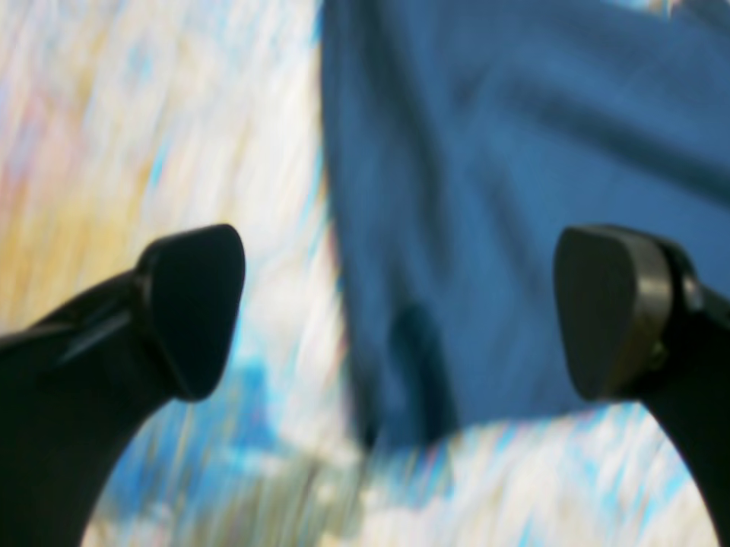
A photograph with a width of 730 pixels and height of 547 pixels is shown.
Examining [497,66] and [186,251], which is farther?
[497,66]

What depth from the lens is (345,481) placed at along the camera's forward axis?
0.697 feet

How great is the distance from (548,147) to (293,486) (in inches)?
9.83

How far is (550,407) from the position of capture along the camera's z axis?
22.9 cm

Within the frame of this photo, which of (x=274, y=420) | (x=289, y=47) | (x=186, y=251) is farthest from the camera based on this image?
(x=289, y=47)

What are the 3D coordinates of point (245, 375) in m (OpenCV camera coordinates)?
(-0.060, 0.052, 0.218)

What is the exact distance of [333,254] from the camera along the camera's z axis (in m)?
0.233

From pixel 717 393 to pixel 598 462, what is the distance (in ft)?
0.704

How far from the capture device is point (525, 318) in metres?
0.236

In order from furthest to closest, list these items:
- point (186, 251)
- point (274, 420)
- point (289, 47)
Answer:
point (289, 47) > point (274, 420) > point (186, 251)

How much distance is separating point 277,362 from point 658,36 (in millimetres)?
350

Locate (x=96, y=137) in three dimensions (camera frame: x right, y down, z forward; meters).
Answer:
(-0.140, -0.072, 0.234)

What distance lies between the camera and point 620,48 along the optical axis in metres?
0.278

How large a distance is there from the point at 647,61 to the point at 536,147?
12.1 centimetres

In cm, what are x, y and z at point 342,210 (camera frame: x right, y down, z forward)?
(-1.2, -3.6, 23.8)

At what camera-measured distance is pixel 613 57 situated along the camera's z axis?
0.277m

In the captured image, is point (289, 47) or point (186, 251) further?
point (289, 47)

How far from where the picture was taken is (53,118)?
23.4 centimetres

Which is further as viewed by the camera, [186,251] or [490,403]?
[490,403]

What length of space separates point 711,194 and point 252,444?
1.096ft

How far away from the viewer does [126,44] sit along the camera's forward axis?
246mm

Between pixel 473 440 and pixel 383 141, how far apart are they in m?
0.180

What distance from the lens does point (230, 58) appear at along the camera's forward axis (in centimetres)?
25.0
